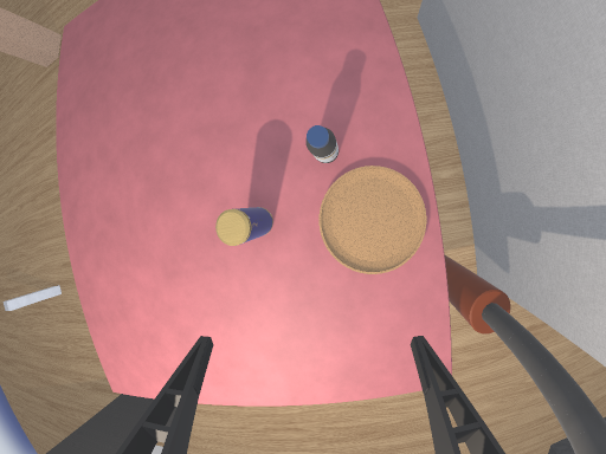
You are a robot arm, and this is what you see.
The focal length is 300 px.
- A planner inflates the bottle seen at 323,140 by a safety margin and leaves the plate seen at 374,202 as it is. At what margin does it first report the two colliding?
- ~0.031 m
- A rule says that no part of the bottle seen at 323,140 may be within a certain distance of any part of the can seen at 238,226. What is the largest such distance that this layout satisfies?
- ~0.126 m
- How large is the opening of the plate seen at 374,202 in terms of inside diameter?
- ~0.178 m
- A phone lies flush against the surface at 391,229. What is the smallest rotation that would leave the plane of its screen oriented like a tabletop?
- ~0 deg
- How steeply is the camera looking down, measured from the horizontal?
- ~79 deg
